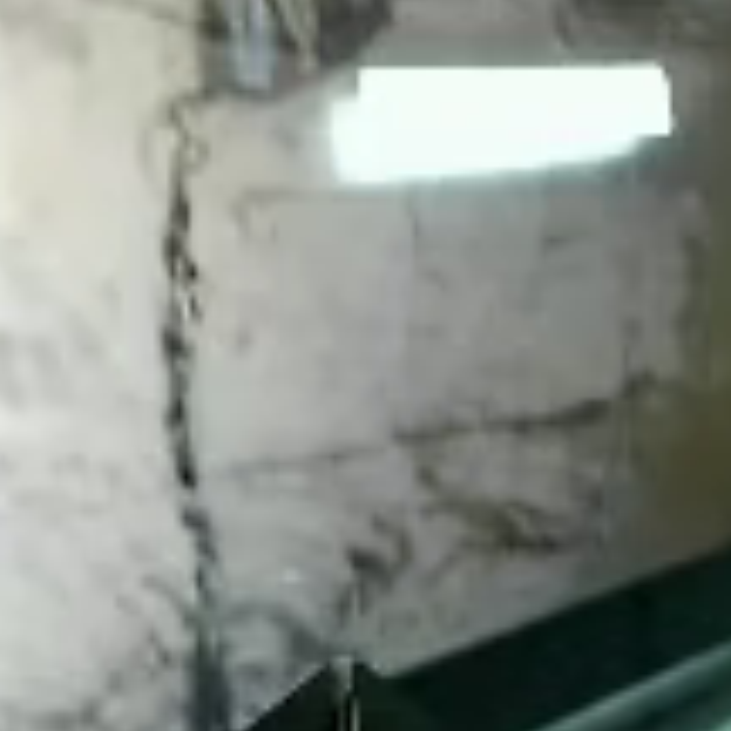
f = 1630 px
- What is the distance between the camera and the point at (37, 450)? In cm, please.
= 41.8
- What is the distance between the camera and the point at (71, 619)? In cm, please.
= 42.0
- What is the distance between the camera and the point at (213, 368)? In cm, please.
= 46.2
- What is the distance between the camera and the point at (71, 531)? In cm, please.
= 42.3
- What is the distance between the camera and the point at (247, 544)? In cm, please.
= 46.6
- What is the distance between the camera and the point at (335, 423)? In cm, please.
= 49.6
